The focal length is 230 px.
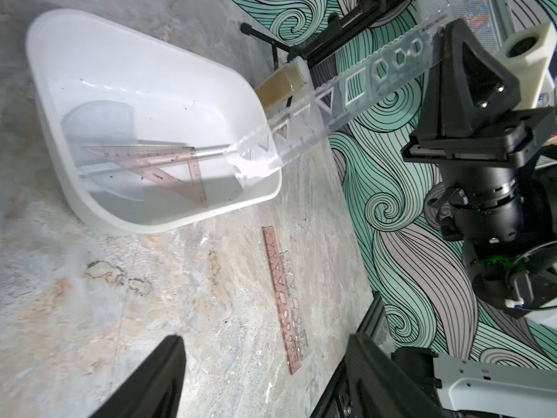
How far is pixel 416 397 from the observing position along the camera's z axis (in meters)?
0.064

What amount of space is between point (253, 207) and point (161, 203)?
0.489ft

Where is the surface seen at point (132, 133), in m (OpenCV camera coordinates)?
(-0.152, -0.073, 0.236)

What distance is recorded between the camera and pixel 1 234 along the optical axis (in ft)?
0.488

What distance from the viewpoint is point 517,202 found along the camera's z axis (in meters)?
0.239

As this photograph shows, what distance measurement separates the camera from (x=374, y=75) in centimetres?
18.8

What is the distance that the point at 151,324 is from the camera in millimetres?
210

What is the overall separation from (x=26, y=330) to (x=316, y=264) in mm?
420

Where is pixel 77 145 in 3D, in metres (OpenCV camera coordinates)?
(-0.176, -0.052, 0.196)

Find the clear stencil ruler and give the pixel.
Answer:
[364, 78]

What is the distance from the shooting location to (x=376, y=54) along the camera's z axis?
0.607ft

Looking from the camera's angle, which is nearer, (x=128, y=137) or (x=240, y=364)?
(x=128, y=137)

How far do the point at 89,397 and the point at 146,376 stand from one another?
0.534 ft

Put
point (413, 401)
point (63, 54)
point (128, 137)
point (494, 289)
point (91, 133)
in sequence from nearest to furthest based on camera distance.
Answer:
point (413, 401) → point (63, 54) → point (91, 133) → point (128, 137) → point (494, 289)

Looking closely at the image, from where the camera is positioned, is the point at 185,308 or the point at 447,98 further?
the point at 185,308

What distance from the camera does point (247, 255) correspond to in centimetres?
33.3

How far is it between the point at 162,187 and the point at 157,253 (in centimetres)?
6.7

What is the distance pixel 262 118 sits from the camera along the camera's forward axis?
324 mm
